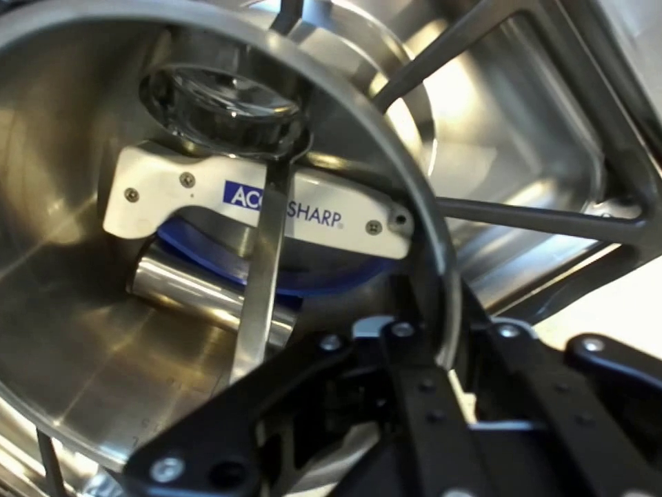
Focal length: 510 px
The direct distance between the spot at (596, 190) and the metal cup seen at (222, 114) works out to 203 mm.
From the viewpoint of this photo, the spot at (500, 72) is 266 mm away.
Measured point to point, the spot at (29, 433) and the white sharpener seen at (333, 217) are 341 mm apart.
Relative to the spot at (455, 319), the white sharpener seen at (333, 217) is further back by 40 mm.
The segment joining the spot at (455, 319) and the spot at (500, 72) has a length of 178 mm.
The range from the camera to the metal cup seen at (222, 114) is 172 mm.
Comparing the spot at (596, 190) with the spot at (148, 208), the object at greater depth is the spot at (596, 190).
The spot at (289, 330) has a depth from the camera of 197 mm.
